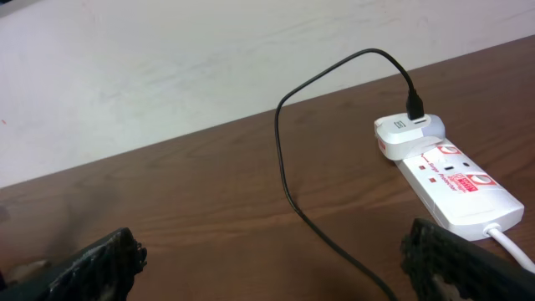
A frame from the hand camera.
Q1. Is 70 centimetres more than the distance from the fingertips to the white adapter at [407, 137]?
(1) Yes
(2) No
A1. (1) Yes

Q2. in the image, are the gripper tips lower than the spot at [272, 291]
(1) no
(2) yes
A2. (1) no

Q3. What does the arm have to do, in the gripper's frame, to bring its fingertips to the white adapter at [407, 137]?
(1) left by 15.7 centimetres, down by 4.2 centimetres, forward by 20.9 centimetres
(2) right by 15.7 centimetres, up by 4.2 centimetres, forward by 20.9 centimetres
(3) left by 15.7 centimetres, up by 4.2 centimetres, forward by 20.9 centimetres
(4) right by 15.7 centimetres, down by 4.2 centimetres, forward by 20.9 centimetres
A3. (4) right by 15.7 centimetres, down by 4.2 centimetres, forward by 20.9 centimetres

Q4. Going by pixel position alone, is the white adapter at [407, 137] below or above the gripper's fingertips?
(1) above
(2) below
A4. (1) above

